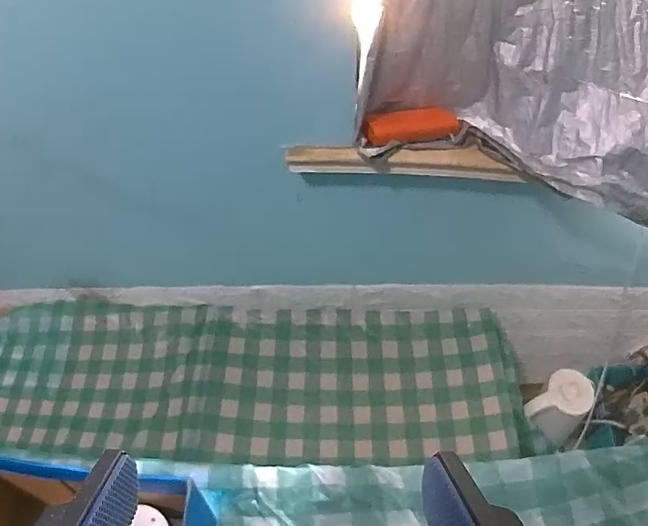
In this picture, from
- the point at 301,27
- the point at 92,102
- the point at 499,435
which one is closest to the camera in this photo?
the point at 301,27

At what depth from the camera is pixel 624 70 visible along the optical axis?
0.646 meters

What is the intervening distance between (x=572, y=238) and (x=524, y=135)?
256mm

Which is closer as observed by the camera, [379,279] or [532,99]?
[532,99]

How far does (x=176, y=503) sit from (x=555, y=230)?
0.809 meters

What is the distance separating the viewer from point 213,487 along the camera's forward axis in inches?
17.04

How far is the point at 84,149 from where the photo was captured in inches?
30.62

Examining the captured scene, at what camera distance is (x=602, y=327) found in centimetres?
107.1

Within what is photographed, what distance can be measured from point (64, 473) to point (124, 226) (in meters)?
0.635

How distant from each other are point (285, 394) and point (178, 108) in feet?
1.761

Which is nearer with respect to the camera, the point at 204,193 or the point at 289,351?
the point at 204,193

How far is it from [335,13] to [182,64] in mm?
236

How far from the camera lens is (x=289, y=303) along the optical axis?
3.346ft

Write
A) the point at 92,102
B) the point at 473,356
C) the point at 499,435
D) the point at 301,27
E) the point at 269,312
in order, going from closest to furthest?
the point at 301,27, the point at 92,102, the point at 499,435, the point at 473,356, the point at 269,312

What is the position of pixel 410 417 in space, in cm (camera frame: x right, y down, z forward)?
(16.0, 27.6, 85.9)

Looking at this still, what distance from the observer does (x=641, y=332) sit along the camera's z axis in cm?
108.2

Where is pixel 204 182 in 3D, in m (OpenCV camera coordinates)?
(-0.203, -0.142, 0.836)

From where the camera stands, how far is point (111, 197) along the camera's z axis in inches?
33.56

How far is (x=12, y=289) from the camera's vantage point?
1025mm

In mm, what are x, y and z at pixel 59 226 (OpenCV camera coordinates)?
(-525, -87, 899)

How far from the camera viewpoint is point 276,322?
0.994m

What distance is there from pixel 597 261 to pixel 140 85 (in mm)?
916

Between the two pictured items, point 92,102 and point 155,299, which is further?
point 155,299
